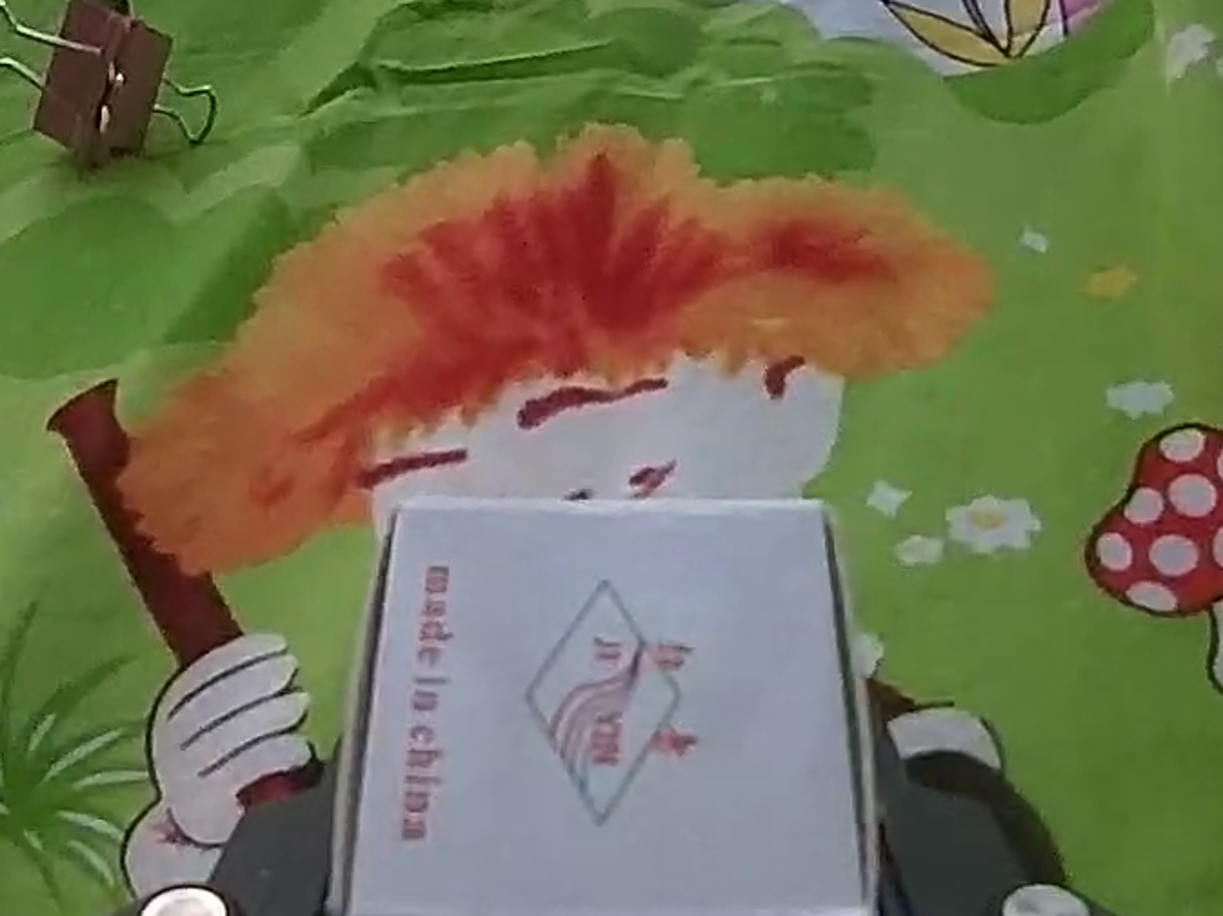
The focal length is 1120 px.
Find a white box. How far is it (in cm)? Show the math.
Position in the image: (609, 787)
Edges: (343, 751), (870, 757)
Apparent size = √((870 - 343)² + (757 - 751)²) = 527 px
Physical size ≈ 4.3 cm
Depth = focal length · physical size / apparent size = 1120 · 4.3 / 527 = 9.1 cm
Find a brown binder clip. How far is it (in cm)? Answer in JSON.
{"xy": [104, 73], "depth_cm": 20.4}
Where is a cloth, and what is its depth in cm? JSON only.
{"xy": [962, 106], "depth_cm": 19.7}
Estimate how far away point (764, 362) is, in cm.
16.5
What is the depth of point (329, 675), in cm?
13.6
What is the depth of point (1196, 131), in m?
0.154
